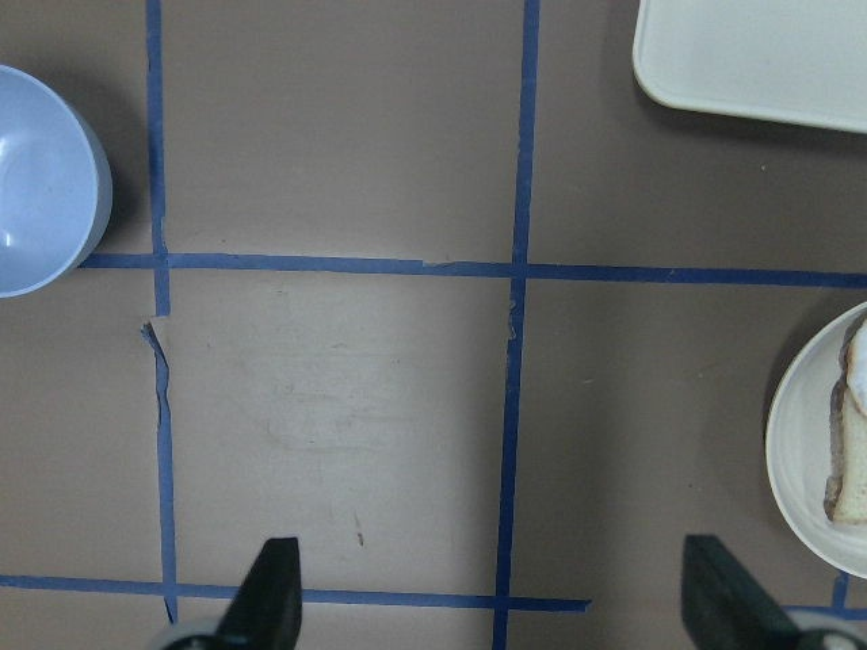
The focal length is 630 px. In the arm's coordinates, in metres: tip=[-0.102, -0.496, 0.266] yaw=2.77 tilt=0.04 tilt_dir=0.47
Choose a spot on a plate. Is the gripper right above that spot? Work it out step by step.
Plate: pixel (802, 461)
Where the gripper would land: (465, 358)
Gap right in the picture ≈ 0.231 m
Gap up in the picture ≈ -0.072 m
Picture right, in the arm's axes = (cos(yaw), sin(yaw)) = (cos(2.77), sin(2.77)) = (-0.932, 0.363)
Picture up, in the arm's axes = (-sin(yaw), cos(yaw)) = (-0.363, -0.932)
Move = gap right × picture right + gap up × picture up = 0.231 × (-0.932, 0.363) + (-0.072) × (-0.363, -0.932) = (-0.189, 0.151) m
Goal = tip + move = (-0.102, -0.496) + (-0.189, 0.151) = (-0.291, -0.345) m
Distance to move = √((-0.189)² + 0.151²) = 0.242 m
Lined up (within 0.02 m)? 0.242 ≥ 0.02, so no
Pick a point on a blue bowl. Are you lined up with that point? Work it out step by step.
Blue bowl: pixel (41, 176)
Where the gripper would land: (465, 358)
Gap right in the picture ≈ -0.279 m
Gap up in the picture ≈ 0.127 m
Picture right, in the arm's axes = (cos(yaw), sin(yaw)) = (cos(2.77), sin(2.77)) = (-0.932, 0.363)
Picture up, in the arm's axes = (-sin(yaw), cos(yaw)) = (-0.363, -0.932)
Move = gap right × picture right + gap up × picture up = -0.279 × (-0.932, 0.363) + 0.127 × (-0.363, -0.932) = (0.214, -0.220) m
Goal = tip + move = (-0.102, -0.496) + (0.214, -0.220) = (0.112, -0.716) m
Distance to move = √(0.214² + (-0.220)²) = 0.307 m
Lined up (within 0.02 m)? 0.307 ≥ 0.02, so no
